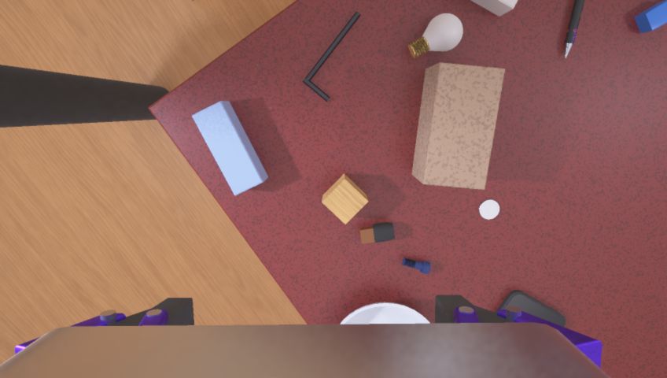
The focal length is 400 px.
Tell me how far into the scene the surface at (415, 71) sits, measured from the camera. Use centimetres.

36.9 cm

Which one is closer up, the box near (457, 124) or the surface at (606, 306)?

the box near (457, 124)

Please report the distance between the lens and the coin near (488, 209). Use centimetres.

39.2 cm

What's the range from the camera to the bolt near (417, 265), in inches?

15.6 in

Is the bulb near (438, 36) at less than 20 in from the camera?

yes

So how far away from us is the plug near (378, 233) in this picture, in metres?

0.383 m

